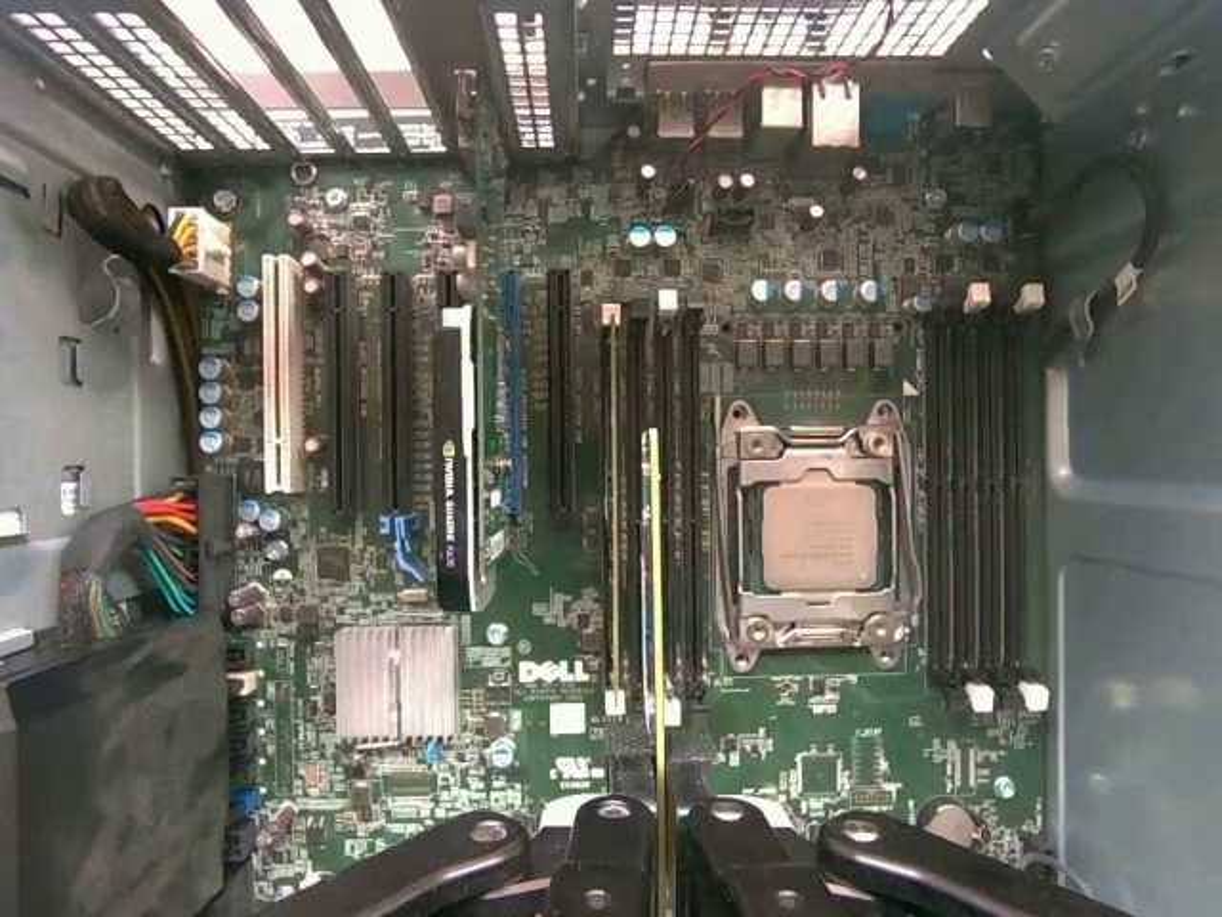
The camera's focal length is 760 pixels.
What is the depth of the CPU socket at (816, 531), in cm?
28.8
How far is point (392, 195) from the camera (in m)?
0.286
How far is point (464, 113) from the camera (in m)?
0.220
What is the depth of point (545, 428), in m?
0.288
